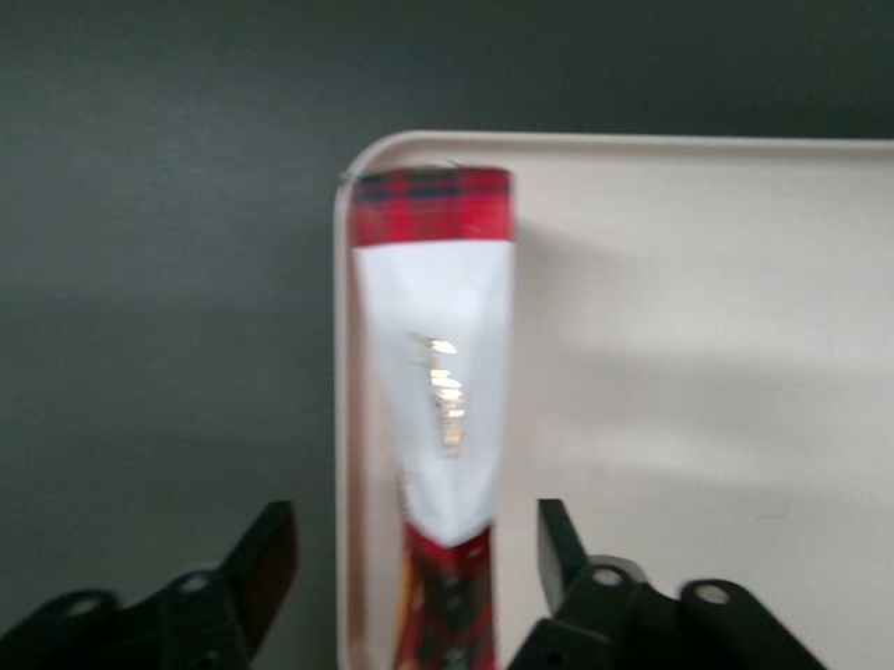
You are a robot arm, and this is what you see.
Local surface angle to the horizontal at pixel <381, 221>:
32°
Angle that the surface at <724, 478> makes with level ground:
1°
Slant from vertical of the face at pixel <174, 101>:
90°
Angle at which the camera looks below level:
83°
